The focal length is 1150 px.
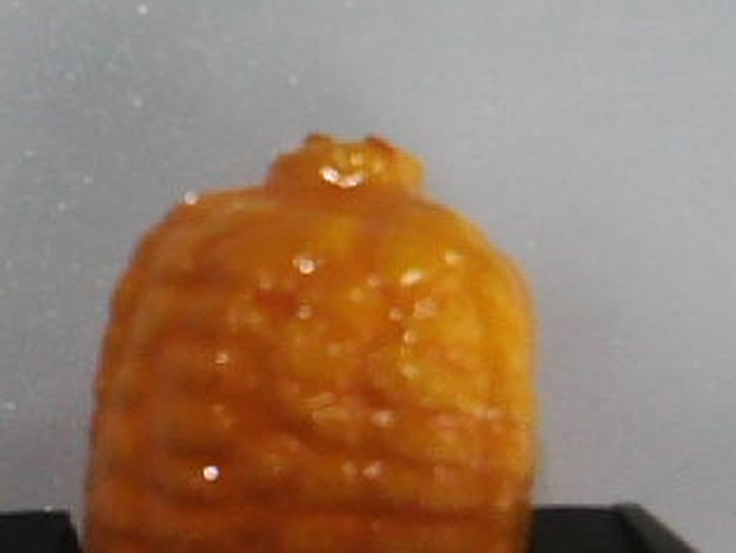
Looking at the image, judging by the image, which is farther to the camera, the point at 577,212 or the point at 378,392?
the point at 577,212

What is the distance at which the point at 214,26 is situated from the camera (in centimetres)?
14.6

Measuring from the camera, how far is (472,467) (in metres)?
0.100

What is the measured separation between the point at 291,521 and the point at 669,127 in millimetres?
81

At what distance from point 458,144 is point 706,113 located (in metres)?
0.032

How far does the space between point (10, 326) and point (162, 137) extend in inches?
1.20

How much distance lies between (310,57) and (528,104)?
0.093ft

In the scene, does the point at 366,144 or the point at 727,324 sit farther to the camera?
the point at 727,324

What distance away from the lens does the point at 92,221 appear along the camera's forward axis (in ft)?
0.470

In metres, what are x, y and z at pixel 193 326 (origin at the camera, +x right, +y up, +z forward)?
(-0.015, -0.004, 0.098)

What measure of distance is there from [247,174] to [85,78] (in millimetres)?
24

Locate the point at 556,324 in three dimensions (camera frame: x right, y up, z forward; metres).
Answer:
(0.024, -0.006, 0.148)

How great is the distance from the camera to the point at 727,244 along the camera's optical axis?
0.150 m

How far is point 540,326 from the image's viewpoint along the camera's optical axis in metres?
0.147

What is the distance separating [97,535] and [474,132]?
7.3 cm

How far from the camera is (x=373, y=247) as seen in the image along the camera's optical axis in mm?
101

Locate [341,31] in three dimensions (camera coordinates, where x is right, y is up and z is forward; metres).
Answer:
(-0.003, 0.031, 0.147)

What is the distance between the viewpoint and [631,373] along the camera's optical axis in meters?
0.148

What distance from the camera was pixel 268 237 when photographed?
0.101 metres

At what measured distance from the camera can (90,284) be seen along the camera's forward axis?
143mm

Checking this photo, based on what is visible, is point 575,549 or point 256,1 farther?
point 256,1
